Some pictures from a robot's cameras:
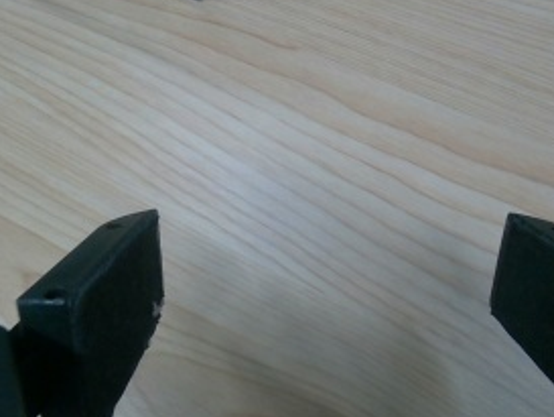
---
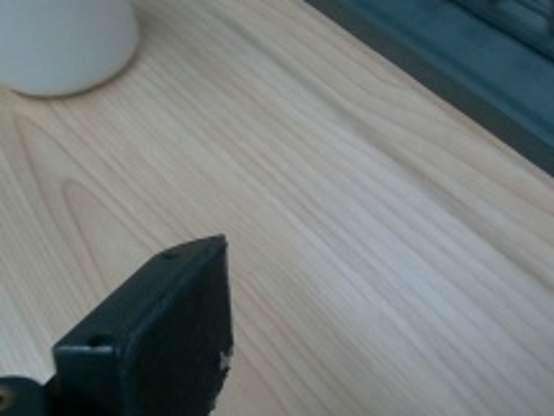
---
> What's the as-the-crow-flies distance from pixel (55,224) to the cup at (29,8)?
82 mm
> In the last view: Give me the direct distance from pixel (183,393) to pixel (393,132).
164 mm
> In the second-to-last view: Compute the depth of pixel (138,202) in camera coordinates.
149 mm
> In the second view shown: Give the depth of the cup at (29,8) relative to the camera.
233 mm
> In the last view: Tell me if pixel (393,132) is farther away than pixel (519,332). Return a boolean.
True
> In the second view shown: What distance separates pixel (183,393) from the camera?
81 mm
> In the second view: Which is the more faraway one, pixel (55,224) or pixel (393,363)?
Pixel (55,224)
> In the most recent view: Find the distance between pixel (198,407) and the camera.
86 mm
